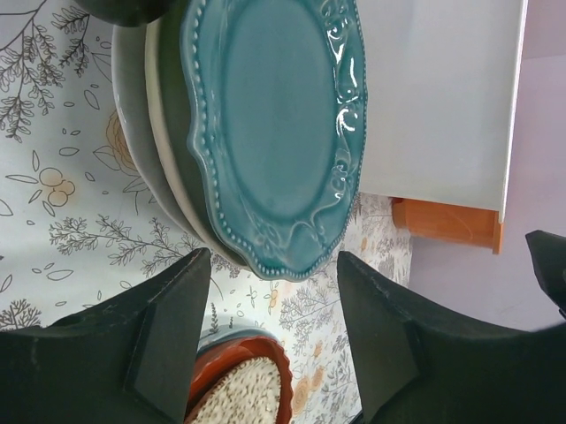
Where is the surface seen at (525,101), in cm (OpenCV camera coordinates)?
(53.1, -24.3, 72.8)

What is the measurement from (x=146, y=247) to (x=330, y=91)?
0.168 m

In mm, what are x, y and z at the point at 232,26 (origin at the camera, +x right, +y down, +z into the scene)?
(-19, -84, 152)

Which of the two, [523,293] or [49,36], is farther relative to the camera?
[523,293]

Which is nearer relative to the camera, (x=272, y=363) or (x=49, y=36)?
(x=49, y=36)

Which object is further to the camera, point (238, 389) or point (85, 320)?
point (238, 389)

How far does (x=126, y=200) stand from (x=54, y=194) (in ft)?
0.118

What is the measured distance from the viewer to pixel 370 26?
1.115 ft

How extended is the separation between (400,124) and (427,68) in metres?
0.053

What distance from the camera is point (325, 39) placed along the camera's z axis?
0.237 metres

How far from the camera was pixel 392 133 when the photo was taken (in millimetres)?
328

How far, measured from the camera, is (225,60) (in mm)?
153

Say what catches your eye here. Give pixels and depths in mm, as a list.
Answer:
- pale cream plate [168,176]: 144 mm
- teal plate [273,124]: 196 mm

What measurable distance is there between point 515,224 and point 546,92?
0.923 ft

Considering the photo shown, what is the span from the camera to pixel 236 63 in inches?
6.39

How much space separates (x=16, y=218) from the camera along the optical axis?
0.143 metres

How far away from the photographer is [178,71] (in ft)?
0.416

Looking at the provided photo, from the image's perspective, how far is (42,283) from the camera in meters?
0.153
